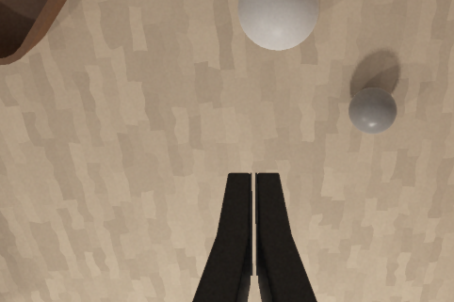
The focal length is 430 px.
Please estimate how far the ball located at (x=372, y=110) lies ahead of the gripper tips along its pointing axis.
A) 13.6 cm B) 19.2 cm
=> B
Left or right of the claw is the ball located at (x=372, y=110)?
A) left B) right
=> B
is the gripper right of the surface at (x=13, y=241)
A) Yes B) No
=> A
How far must you still advance to be level with the surface at (x=13, y=241)?
A) 6.1 cm B) 14.4 cm C) 22.1 cm D) 9.4 cm
=> C
L/R offset to the surface at (x=91, y=45) from the tips?
A) 13.2 cm to the left B) 13.2 cm to the right
=> A
I need the approach-axis distance from the fingertips to the surface at (x=91, y=45).
A) 49.9 cm B) 22.8 cm C) 109.1 cm D) 10.4 cm
=> B
